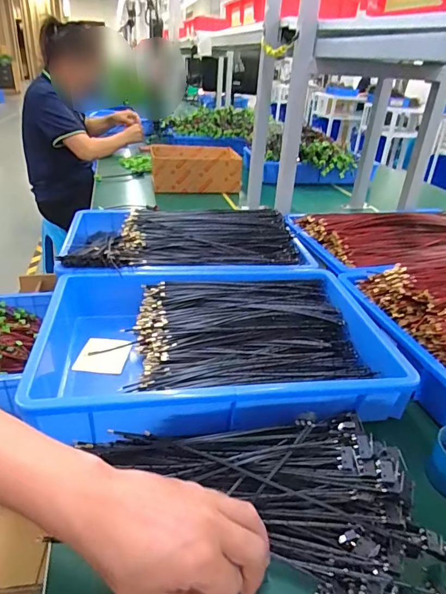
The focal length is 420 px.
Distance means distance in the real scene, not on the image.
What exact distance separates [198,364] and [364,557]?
0.901 ft

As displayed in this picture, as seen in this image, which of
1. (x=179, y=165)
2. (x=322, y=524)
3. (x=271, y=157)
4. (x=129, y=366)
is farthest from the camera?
(x=271, y=157)

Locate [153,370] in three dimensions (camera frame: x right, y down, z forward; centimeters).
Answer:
(-8.8, 9.4, 53.5)

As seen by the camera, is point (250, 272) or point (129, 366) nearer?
point (129, 366)

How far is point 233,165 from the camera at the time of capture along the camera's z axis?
4.409ft

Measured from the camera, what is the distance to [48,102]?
1622 millimetres

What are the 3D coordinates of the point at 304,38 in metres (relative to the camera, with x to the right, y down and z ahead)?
(0.157, -0.495, 0.805)

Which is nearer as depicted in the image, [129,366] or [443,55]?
[129,366]

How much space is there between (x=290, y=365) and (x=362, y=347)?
0.403ft

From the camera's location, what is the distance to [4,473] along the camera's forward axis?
0.29 m

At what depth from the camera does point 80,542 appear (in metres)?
0.29

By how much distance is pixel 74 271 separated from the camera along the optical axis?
2.144 feet

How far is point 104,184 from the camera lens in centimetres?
146.8

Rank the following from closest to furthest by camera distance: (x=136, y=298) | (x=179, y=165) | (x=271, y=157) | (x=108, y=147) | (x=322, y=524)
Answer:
(x=322, y=524) → (x=136, y=298) → (x=179, y=165) → (x=271, y=157) → (x=108, y=147)

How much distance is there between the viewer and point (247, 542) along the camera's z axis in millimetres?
313

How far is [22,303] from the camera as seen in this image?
1294 mm

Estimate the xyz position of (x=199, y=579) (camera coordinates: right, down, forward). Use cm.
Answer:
(-1.5, 19.0, 28.2)

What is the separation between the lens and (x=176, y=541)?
286mm

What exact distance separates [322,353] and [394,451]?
196 mm

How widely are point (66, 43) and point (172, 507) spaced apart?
5.778 ft

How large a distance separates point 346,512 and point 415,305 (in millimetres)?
324

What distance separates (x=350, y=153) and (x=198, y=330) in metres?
1.14
